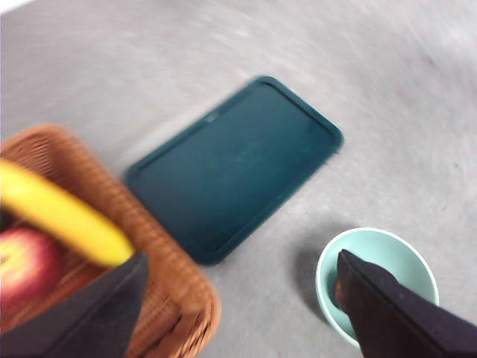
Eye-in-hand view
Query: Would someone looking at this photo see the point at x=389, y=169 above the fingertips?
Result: Yes.
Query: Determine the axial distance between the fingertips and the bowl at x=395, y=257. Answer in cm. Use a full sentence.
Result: The forward distance from the fingertips along the gripper's pointing direction to the bowl at x=395, y=257 is 21 centimetres.
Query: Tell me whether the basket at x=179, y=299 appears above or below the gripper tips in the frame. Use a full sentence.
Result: The basket at x=179, y=299 appears below the gripper tips in the frame.
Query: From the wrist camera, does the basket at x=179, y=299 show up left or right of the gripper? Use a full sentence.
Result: With the gripper as reference, the basket at x=179, y=299 sits to the left.
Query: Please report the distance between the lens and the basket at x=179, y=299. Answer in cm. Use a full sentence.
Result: The photo places the basket at x=179, y=299 at a depth of 34 centimetres.
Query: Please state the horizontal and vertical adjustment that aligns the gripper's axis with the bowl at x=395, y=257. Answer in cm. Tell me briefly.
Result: You'd move 16 centimetres to the right and 14 centimetres down.
